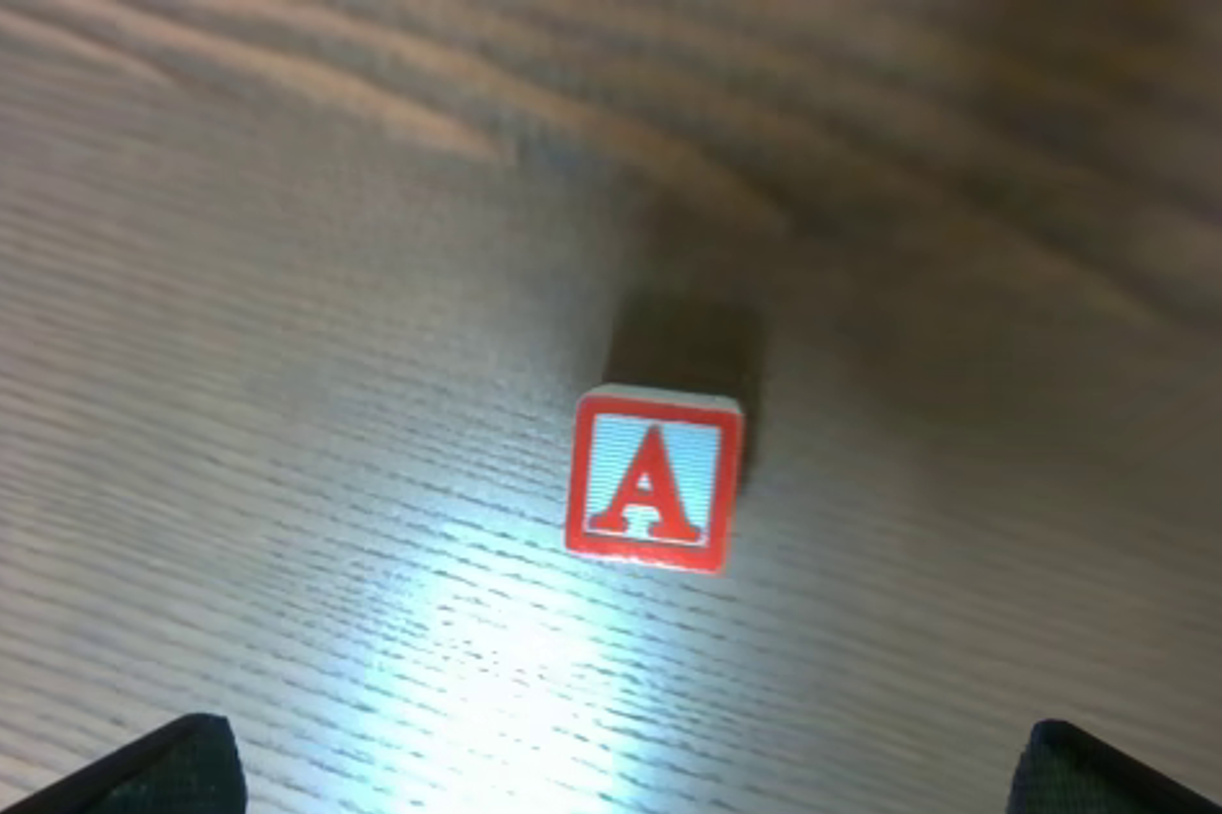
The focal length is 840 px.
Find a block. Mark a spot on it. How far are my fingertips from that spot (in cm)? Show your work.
Where the fingertips would meet: pixel (610, 764), depth ≈ 9.5 cm
Block: pixel (660, 438), depth ≈ 14.9 cm
Ahead = object depth - fingertip depth = 14.9 - 9.5 = 5.4 cm
Right of the fingertips ≈ 0.8 cm
Down from the fingertips ≈ -3.9 cm
Straight-line distance = √(ahead² + right² + down²) = √(5.4² + 0.8² + (-3.9)²) = 6.7 cm
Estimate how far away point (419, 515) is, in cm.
18.8
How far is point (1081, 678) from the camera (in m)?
0.180
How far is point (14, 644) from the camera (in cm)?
20.3
